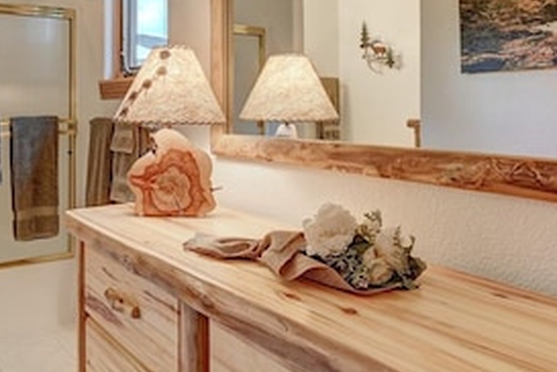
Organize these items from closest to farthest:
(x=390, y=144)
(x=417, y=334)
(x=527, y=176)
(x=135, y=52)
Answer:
(x=417, y=334) < (x=527, y=176) < (x=390, y=144) < (x=135, y=52)

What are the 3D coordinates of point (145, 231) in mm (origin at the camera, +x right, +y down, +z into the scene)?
(-345, 112, 1249)

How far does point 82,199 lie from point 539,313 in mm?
2312

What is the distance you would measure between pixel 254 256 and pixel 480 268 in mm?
441

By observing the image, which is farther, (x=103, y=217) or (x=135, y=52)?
(x=135, y=52)

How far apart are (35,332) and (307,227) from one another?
2.21 metres

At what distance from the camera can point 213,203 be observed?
1.50 meters

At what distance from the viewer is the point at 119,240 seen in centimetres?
117

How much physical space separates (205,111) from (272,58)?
0.85 feet

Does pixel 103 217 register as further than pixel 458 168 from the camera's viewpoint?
Yes

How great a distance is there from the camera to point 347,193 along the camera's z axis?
1.33 metres

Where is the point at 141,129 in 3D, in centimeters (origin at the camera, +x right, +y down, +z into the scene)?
(-58, -23, 199)

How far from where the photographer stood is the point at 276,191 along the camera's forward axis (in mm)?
1504

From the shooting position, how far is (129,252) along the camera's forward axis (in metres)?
1.12

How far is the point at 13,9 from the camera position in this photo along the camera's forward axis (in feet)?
7.80

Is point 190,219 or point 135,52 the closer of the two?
point 190,219

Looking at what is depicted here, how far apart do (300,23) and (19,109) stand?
1.83m

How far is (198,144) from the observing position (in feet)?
5.70

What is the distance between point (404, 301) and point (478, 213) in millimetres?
300

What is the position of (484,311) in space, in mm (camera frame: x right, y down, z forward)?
(304, 184, 919)

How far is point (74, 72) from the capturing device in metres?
2.64

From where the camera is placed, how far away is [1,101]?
241 centimetres

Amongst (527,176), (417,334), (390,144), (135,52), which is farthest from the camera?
(135,52)
